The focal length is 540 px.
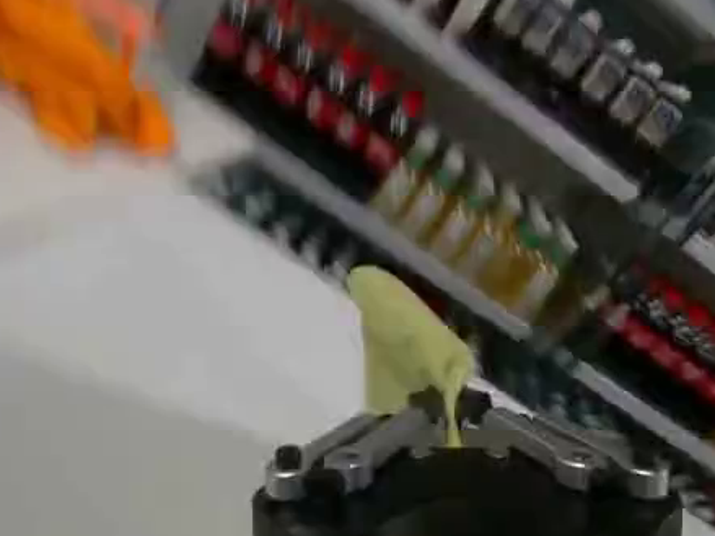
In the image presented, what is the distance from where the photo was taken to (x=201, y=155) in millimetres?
690

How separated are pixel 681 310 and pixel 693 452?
335 mm

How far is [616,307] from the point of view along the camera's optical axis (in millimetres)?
975

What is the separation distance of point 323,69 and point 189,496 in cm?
88.7

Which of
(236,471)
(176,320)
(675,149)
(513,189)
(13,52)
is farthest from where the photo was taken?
(513,189)

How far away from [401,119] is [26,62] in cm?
64.2

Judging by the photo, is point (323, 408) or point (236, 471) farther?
point (323, 408)

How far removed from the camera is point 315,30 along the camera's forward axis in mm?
1084

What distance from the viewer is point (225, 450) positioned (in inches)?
13.31

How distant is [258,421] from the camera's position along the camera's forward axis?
1.225 ft

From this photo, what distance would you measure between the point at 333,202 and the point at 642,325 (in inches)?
27.80

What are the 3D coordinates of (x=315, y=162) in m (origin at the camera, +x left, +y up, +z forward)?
(0.081, 0.211, 1.089)

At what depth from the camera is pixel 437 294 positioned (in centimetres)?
125.7

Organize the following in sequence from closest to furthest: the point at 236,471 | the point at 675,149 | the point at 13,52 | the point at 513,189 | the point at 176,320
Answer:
the point at 236,471, the point at 176,320, the point at 13,52, the point at 675,149, the point at 513,189

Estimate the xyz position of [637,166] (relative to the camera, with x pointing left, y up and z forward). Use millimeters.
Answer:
(-567, 205, 1030)

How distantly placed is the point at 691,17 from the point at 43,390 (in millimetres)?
1178

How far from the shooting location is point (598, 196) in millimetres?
1204

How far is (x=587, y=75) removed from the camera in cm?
99.6

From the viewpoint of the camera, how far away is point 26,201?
0.426 metres

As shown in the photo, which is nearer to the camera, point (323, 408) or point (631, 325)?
point (323, 408)

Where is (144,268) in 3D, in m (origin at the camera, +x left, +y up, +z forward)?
(0.164, 0.000, 0.439)

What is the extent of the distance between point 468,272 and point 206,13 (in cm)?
78.7

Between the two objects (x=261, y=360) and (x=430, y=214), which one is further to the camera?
(x=430, y=214)
